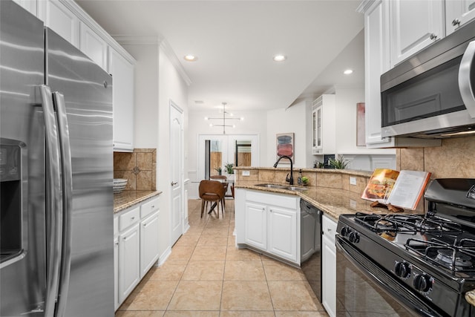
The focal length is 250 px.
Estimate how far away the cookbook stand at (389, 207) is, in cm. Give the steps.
Endpoints: (370, 203), (403, 211)
Real size ≈ 23.7 cm
Size in the image = √((403 − 370)² + (211 − 203)²) = 34 px
Depth = focal length × real size ÷ size in the image = 250 × 23.7 ÷ 34 = 174.3 cm
